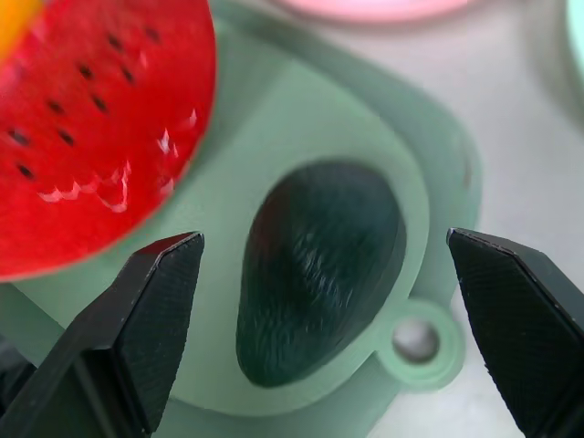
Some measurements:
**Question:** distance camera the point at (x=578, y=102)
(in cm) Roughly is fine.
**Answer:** about 17 centimeters

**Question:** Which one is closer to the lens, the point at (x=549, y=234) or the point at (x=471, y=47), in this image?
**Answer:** the point at (x=549, y=234)

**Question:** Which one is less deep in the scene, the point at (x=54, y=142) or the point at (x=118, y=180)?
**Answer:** the point at (x=54, y=142)

